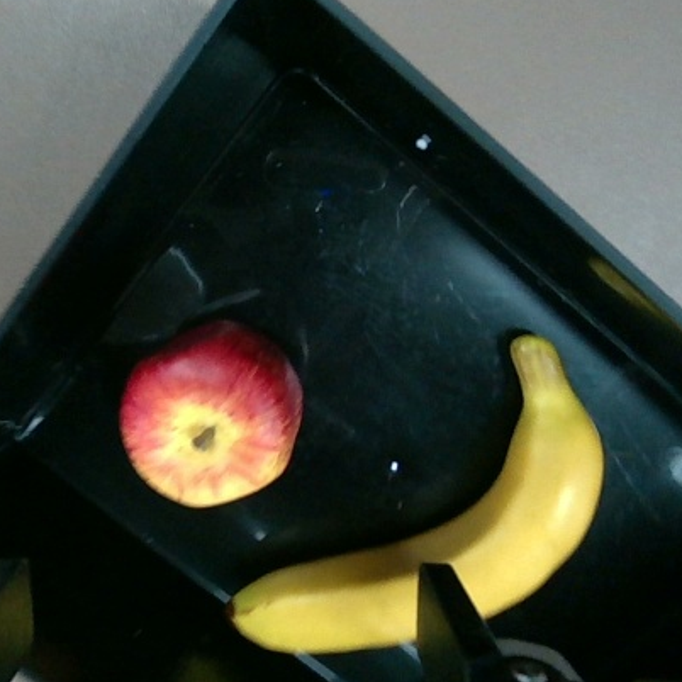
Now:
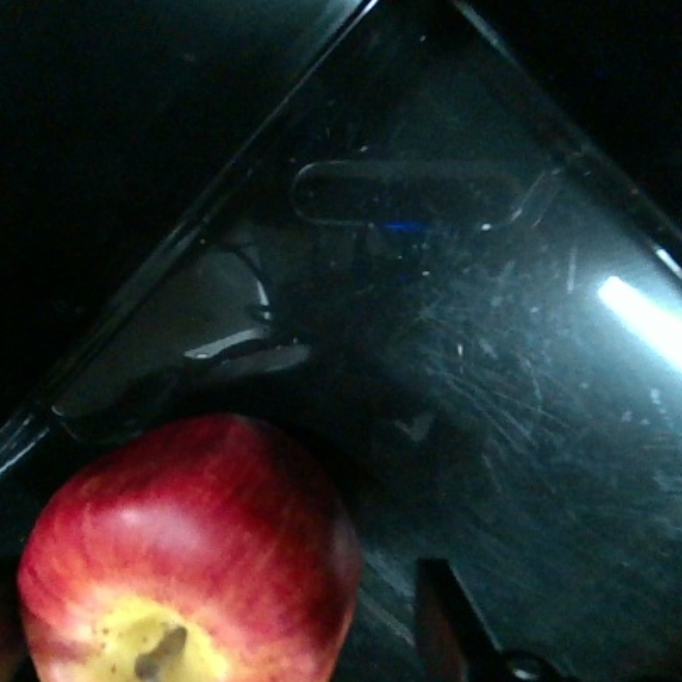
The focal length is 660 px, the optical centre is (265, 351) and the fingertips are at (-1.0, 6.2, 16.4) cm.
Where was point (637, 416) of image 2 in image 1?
[442, 298]
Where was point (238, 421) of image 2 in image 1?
[226, 322]
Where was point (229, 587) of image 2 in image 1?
[237, 389]
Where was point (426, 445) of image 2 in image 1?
[332, 329]
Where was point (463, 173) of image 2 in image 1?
[353, 163]
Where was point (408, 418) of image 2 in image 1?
[320, 315]
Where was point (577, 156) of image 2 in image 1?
[397, 161]
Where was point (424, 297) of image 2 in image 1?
[321, 244]
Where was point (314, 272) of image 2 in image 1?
[260, 235]
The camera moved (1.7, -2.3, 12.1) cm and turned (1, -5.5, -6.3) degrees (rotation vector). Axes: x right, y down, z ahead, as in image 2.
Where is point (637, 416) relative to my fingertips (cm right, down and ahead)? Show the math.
Same point in image 1: (442, 298)
Lens distortion: small
Without the rotation = (442, 298) rotated by (-1, 5.5, 6.3) degrees = (516, 332)
Parallax in x = 516 - 637 = -121 px
Pixels from centre = 516 - 265 = 251 px
Depth = (focal length * move right - pixels from centre * move ahead) / parallax = (660 * 1.7 - 251 * 12.1) / (-121) = (1122 - 3037.1) / (-121) = -1915.1 / (-121) = 15.8 cm
Right of the camera = (x - centre x) * depth / focal length = (637 - 265) * 15.8 / 660 = 8.9 cm
Down from the camera = (y - centre y) * depth / focal length = (416 - 351) * 15.8 / 660 = 1.6 cm
From the fingertips = (right, down, depth) - fingertips = (8.9, 1.6, 15.8) - (-1.0, 6.2, 16.4) = (9.9, -4.6, -0.6) cm
Between the fingers? no
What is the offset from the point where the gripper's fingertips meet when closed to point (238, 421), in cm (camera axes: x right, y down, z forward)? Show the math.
Same point in image 1: (226, 322)
Lens distortion: small
Without the rotation = (226, 322) rotated by (-1, 5.5, 6.3) degrees = (292, 333)
Parallax in y = 333 - 421 = -88 px
Pixels from centre = 333 - 351 = -18 px
Depth = (focal length * move down - pixels from centre * move ahead) / parallax = (660 * (-2.3) - (-18) * 12.1) / (-88) = (-1518 - (-217.8)) / (-88) = -1300.2 / (-88) = 14.8 cm
Right of the camera = (x - centre x) * depth / focal length = (238 - 265) * 14.8 / 660 = -0.6 cm
Down from the camera = (y - centre y) * depth / focal length = (421 - 351) * 14.8 / 660 = 1.6 cm
From the fingertips = (right, down, depth) - fingertips = (-0.6, 1.6, 14.8) - (-1.0, 6.2, 16.4) = (0.4, -4.6, -1.6) cm
Between the fingers? no
